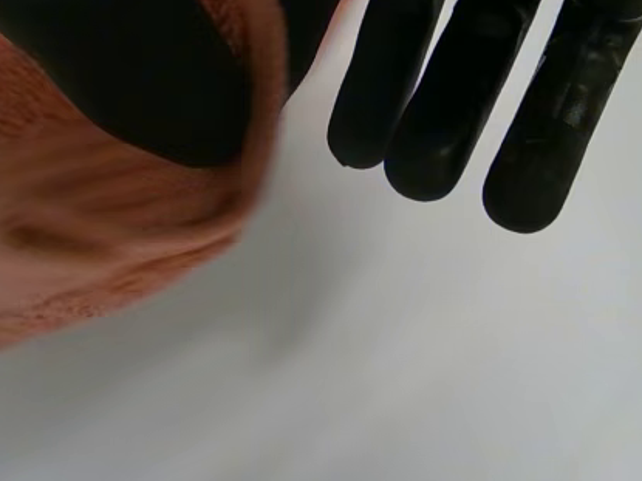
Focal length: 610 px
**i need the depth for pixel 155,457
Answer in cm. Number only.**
20.7

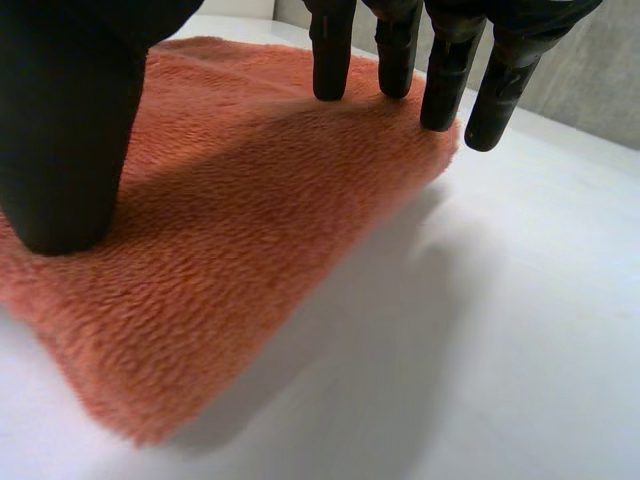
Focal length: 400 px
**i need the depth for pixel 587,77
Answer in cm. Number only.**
51.5

